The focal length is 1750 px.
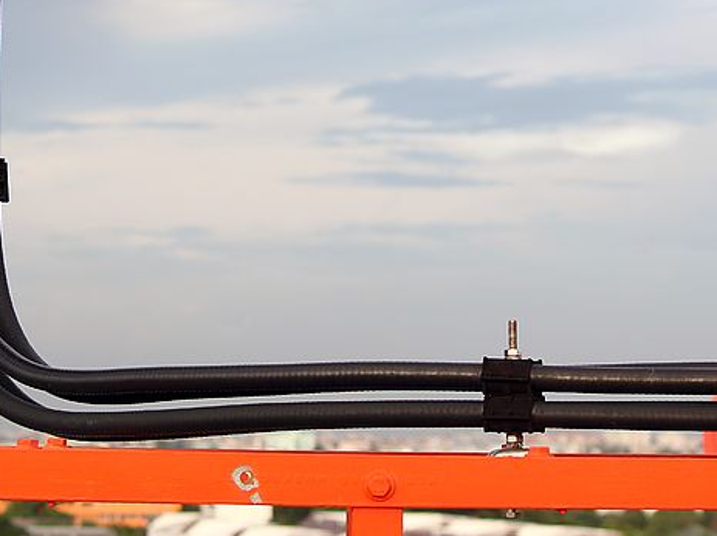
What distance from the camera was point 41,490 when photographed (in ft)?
11.6

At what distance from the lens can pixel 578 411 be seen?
3700mm

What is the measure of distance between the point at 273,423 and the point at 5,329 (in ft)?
2.55

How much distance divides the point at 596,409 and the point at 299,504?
0.66m

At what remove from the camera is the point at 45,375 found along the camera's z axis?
3.97 metres

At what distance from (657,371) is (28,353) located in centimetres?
145

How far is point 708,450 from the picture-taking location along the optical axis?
471 centimetres

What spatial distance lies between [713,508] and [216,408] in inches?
42.2

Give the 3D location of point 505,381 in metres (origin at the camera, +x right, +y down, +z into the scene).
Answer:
(0.31, 0.24, 3.68)

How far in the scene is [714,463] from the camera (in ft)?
11.5

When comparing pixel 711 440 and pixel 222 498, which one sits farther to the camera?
pixel 711 440

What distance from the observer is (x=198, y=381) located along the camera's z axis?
3835 mm

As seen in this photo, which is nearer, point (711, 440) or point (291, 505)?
point (291, 505)

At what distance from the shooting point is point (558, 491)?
11.5 ft

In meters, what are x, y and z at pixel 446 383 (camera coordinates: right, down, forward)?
(0.18, 0.24, 3.67)

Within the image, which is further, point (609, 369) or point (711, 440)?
point (711, 440)

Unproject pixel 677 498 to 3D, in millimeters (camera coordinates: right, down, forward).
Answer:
(628, 454, 3506)

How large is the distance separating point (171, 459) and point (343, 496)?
356 millimetres

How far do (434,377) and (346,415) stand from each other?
0.77 ft

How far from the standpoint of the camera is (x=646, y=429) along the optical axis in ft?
12.5

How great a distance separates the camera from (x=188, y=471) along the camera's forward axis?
350 centimetres
